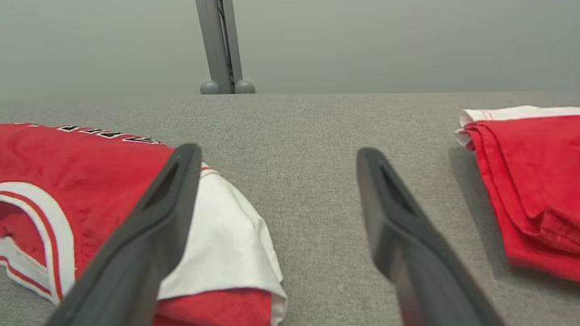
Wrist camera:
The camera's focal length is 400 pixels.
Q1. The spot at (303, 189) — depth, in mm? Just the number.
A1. 316

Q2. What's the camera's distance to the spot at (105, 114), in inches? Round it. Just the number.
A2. 18

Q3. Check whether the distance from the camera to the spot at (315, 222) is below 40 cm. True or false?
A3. true

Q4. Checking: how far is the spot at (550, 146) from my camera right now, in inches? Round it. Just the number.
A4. 11

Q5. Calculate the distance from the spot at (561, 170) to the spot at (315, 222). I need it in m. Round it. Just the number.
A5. 0.17

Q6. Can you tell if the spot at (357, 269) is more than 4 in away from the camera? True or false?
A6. true

